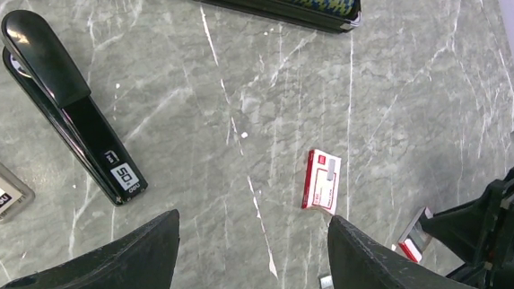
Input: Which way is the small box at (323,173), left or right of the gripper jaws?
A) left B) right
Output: B
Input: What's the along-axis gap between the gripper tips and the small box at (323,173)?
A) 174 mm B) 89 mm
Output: A
